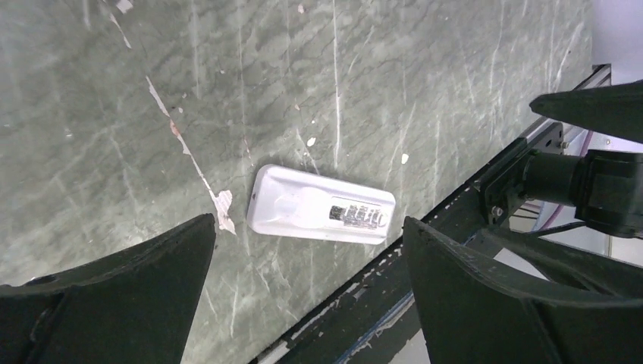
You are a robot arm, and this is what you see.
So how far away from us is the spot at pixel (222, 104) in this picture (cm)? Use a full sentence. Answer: In camera coordinates, the spot at pixel (222, 104) has a depth of 21.3 centimeters.
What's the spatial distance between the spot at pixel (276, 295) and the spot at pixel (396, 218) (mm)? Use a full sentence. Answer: The estimated distance from the spot at pixel (396, 218) to the spot at pixel (276, 295) is 137 millimeters.
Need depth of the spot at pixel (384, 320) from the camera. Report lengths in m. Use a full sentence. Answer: The spot at pixel (384, 320) is at a depth of 0.335 meters.
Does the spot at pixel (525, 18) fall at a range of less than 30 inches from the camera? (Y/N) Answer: Y.
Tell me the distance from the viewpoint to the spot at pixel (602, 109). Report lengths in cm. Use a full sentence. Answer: Relative to the camera, the spot at pixel (602, 109) sits at a depth of 15.7 centimeters.
